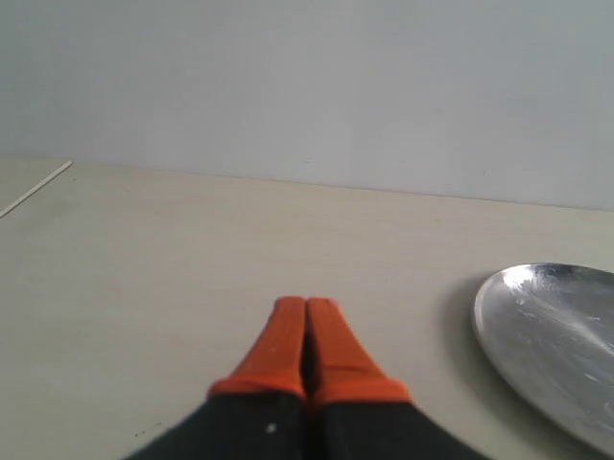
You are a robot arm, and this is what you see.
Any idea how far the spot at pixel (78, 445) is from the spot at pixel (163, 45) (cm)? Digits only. 46.8
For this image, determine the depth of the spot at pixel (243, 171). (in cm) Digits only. 68.2
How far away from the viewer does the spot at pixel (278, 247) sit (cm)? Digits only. 52.5
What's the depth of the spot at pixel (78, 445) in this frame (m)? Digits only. 0.300
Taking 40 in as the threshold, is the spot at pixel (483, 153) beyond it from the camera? No.
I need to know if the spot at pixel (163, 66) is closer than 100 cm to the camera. Yes.
